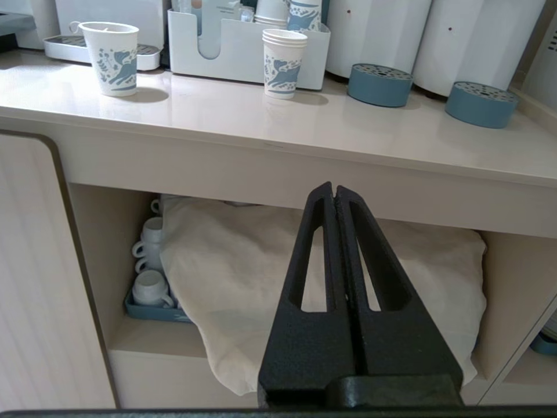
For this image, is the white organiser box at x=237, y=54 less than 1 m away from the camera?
Yes
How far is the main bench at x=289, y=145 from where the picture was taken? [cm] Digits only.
50.8
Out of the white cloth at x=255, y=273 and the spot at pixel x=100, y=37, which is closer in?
spot at pixel x=100, y=37
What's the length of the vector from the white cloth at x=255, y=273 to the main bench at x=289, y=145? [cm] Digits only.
35.8
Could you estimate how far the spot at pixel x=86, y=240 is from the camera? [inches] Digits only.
25.0
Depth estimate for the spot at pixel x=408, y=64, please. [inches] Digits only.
30.6
